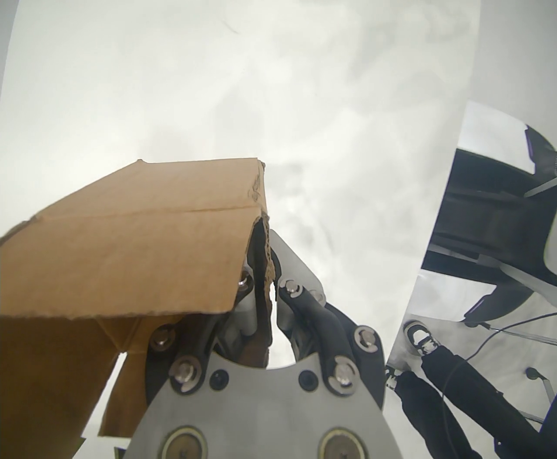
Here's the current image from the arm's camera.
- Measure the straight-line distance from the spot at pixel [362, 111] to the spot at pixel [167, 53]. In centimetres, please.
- About 23.9 centimetres.
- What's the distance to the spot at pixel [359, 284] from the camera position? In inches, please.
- The camera is 11.1 inches from the spot at pixel [359, 284].
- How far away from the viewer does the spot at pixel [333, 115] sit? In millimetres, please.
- Roughly 244 millimetres from the viewpoint.
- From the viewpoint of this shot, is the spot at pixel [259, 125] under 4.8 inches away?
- No
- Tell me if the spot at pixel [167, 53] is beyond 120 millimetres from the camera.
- Yes
